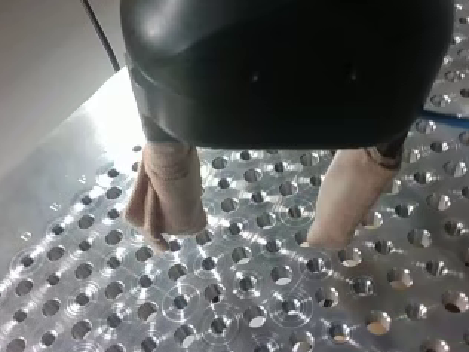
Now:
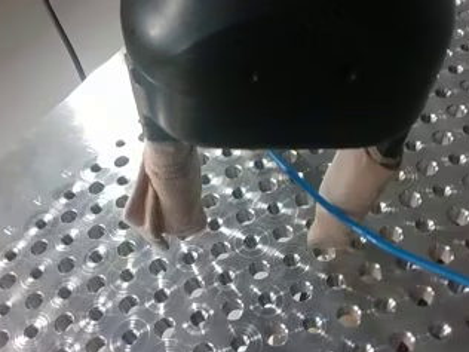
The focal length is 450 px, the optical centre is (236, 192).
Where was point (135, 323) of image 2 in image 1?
[154, 330]
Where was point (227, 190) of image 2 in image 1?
[247, 194]
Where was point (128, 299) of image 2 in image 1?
[147, 305]
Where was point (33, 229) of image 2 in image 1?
[50, 235]
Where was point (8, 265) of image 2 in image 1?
[24, 271]
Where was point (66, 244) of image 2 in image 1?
[83, 250]
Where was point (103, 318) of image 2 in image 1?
[121, 325]
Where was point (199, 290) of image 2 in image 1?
[219, 296]
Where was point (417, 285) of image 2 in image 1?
[449, 291]
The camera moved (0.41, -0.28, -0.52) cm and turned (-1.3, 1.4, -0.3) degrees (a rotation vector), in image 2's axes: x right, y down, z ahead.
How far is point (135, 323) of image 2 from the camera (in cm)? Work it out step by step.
Match in image 1: (154, 330)
Lens distortion: small
With the camera's turn undone = (154, 330) rotated by (1.3, -1.4, 0.3) degrees = (142, 319)
Shift in x = 142 − 135 = 7 px, too small to triangulate
Estimated depth ≈ 18.5 cm
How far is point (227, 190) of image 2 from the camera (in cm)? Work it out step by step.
Match in image 1: (247, 194)
Lens distortion: small
With the camera's turn undone = (247, 194) rotated by (1.3, -1.4, 0.3) degrees = (236, 184)
Shift in x = 236 − 227 = 9 px, too small to triangulate
Estimated depth ≈ 21.8 cm
